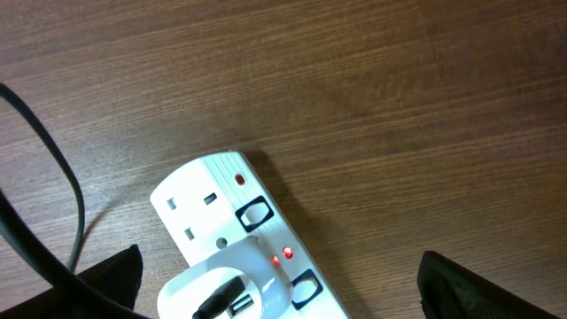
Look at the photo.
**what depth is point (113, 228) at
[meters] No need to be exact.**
0.21 m

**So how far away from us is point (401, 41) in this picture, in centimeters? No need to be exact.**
20 cm

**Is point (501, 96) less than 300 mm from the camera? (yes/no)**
yes

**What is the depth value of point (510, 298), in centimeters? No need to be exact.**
6 cm

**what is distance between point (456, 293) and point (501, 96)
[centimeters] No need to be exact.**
17 cm

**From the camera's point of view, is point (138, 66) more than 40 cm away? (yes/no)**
no

